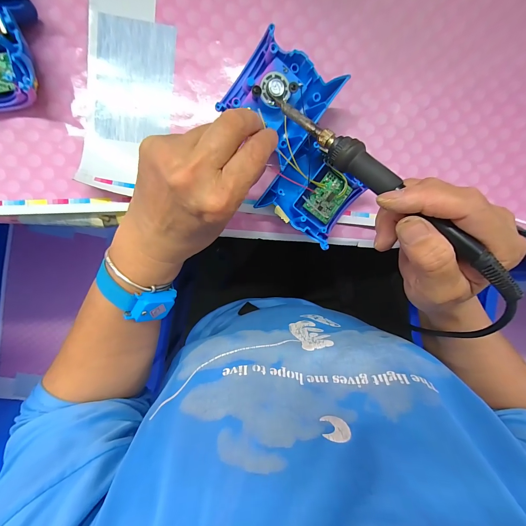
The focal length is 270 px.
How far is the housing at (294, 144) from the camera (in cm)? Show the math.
Edges: (222, 97), (365, 191)
Actual span ≈ 16.2 cm
Span in the image = √((365 − 222)² + (191 − 97)²) = 171 px
Depth = focal length × actual span ÷ span in the image = 270 × 16.2 ÷ 171 = 25.6 cm
